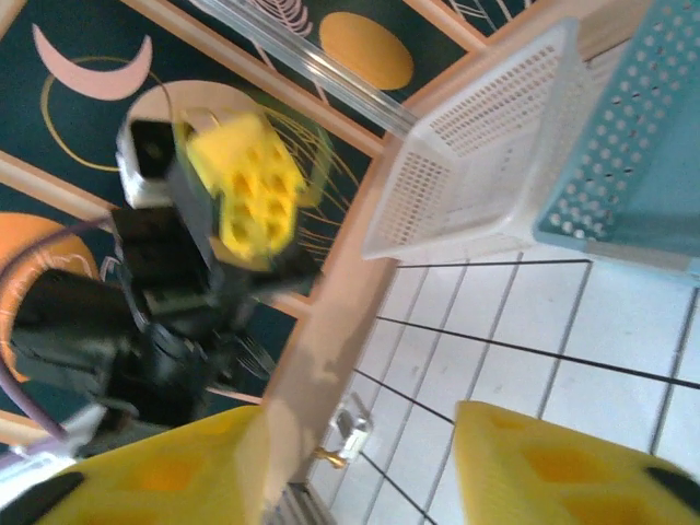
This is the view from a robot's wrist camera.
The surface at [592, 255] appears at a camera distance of 13 in.
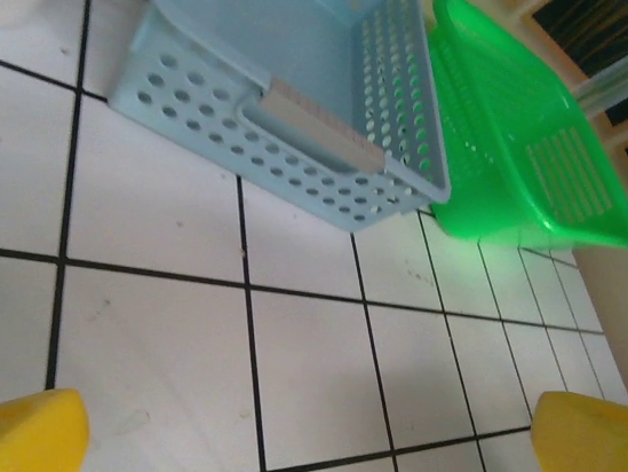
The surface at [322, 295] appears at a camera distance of 12 in.
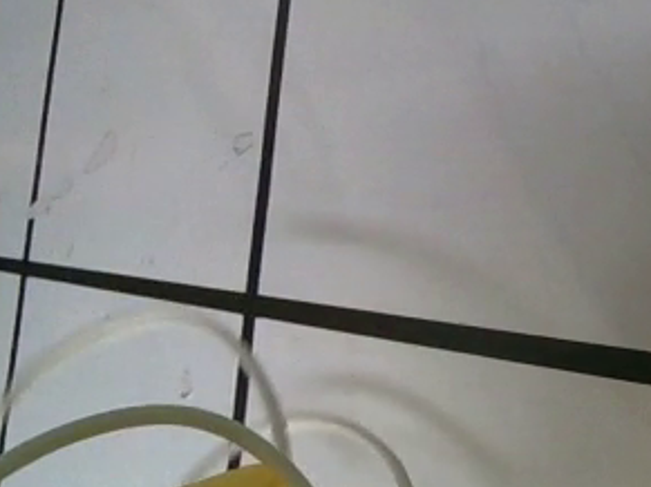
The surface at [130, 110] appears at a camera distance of 8 in.
